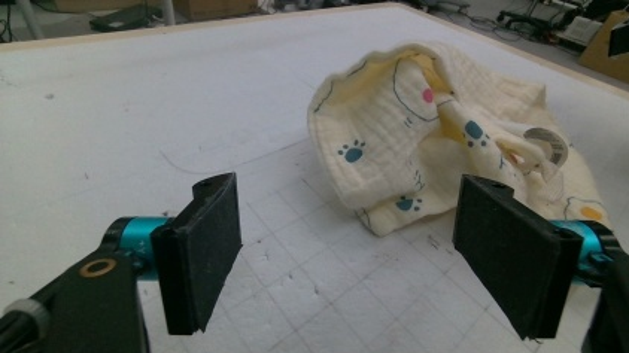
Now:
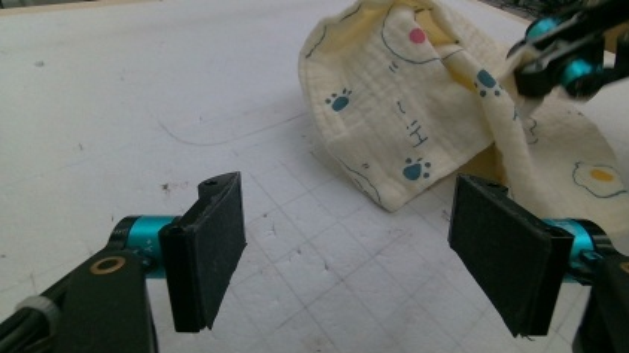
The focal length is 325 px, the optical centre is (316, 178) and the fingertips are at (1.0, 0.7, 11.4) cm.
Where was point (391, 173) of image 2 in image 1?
[384, 202]
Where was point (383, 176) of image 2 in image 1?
[376, 203]
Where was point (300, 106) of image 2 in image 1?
[294, 136]
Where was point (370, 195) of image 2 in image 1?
[361, 219]
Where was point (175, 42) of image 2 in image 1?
[177, 74]
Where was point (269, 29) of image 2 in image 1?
[268, 61]
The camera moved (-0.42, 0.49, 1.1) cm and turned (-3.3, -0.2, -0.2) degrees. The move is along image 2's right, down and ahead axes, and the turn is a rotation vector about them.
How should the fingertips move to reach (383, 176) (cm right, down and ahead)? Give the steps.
Same point in image 1: (376, 203)
Lens distortion: small
With the camera's turn undone = (376, 203) rotated by (3.3, 0.2, 0.2) degrees = (377, 184)
Disparity in y = 184 - 176 = 8 px, too small to triangulate
Depth ~ 17.5 cm
Right of the camera = (x - centre x) * depth / focal length = (383 - 316) * 17.5 / 325 = 3.6 cm
Down from the camera = (y - centre y) * depth / focal length = (176 - 178) * 17.5 / 325 = -0.1 cm
Offset = (right, down, depth) - fingertips = (3.6, -0.1, 17.5) - (1.0, 0.7, 11.4) = (2.6, -0.8, 6.1) cm
Is that point where the fingertips would close? no
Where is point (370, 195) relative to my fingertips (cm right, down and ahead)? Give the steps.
Same point in image 1: (361, 219)
Lens distortion: small
With the camera's turn undone = (361, 219) rotated by (3.3, 0.2, 0.2) degrees = (362, 200)
Disparity in x = 362 - 370 = -8 px, too small to triangulate
Depth ~ 17.6 cm
Right of the camera = (x - centre x) * depth / focal length = (370 - 316) * 17.6 / 325 = 2.9 cm
Down from the camera = (y - centre y) * depth / focal length = (195 - 178) * 17.6 / 325 = 0.9 cm
Offset = (right, down, depth) - fingertips = (2.9, 0.9, 17.6) - (1.0, 0.7, 11.4) = (1.9, 0.2, 6.2) cm
Is that point where the fingertips would close? no
